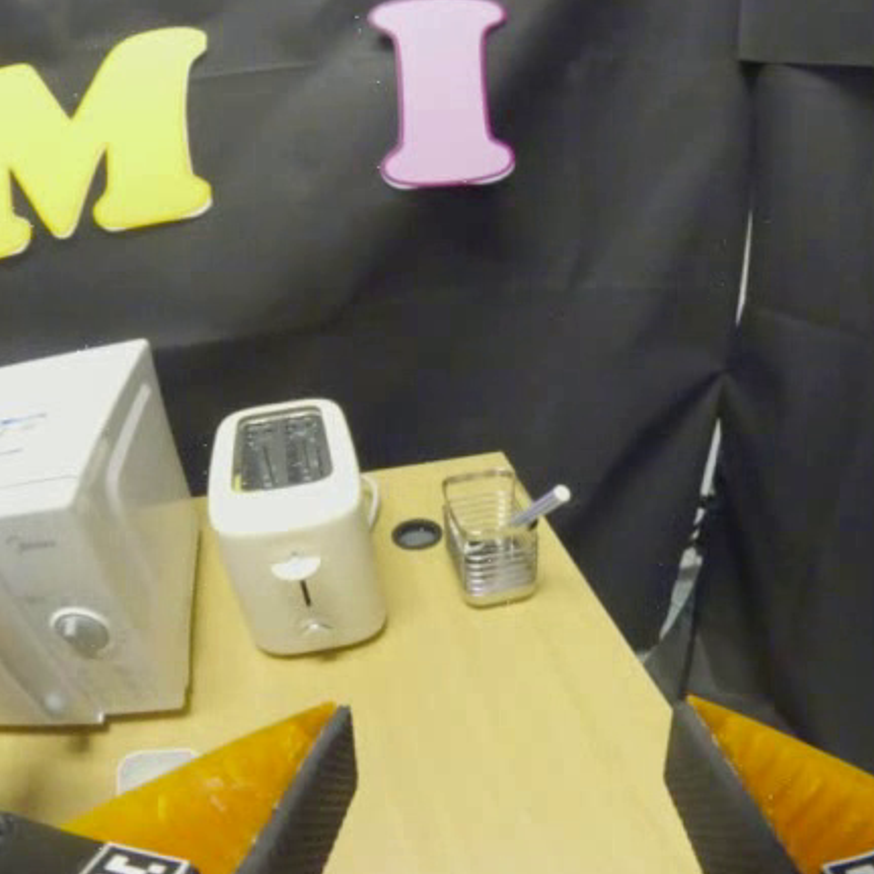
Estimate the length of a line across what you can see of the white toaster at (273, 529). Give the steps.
Physical size ≈ 13.4 cm
Edges: (212, 534), (376, 522)
Size in the image = √((376 - 212)² + (534 - 522)²) = 164 px
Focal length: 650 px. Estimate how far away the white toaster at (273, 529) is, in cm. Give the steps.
Distance = focal length × physical size / size in the image = 650 × 13.4 / 164 = 53.1 cm
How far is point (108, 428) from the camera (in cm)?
43.1
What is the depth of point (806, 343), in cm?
80.8
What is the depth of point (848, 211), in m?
0.66
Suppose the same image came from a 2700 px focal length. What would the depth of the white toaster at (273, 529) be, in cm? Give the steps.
Distance = focal length × physical size / size in the image = 2700 × 13.4 / 164 = 220.6 cm
